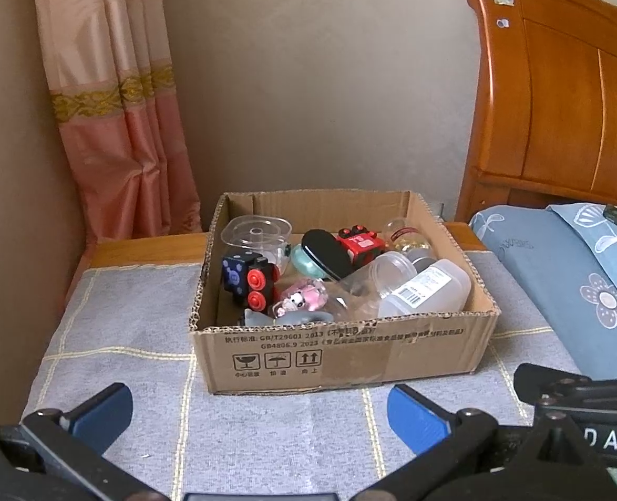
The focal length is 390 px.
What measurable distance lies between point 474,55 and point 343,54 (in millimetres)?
345

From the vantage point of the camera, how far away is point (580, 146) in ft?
2.59

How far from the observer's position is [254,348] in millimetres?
279

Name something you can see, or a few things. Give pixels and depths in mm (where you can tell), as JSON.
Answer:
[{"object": "grey checked cloth", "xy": [129, 341], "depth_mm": 344}, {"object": "wooden headboard", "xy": [580, 100]}, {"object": "pink curtain", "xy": [118, 115], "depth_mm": 593}, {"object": "red toy train", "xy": [362, 244], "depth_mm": 438}, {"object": "white labelled bottle", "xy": [428, 289], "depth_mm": 316}, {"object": "open cardboard box", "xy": [344, 357], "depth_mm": 296}]

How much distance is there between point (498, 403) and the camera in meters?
0.31

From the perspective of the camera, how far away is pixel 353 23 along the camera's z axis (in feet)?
2.71

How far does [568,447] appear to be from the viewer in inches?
2.75

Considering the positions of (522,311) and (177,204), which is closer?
(522,311)

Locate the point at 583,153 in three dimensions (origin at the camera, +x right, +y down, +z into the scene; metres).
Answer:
(0.705, -0.267, 0.797)

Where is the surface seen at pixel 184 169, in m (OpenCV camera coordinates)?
(-0.263, -0.180, 0.805)

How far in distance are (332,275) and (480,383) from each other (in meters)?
0.18

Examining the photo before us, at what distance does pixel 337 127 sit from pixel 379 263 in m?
0.68

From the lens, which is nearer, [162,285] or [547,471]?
[547,471]

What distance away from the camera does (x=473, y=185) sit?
0.86m

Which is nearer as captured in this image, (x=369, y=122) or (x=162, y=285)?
(x=162, y=285)

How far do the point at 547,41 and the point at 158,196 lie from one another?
959 millimetres

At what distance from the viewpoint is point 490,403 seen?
0.31m

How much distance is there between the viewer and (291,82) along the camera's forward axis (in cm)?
90.1
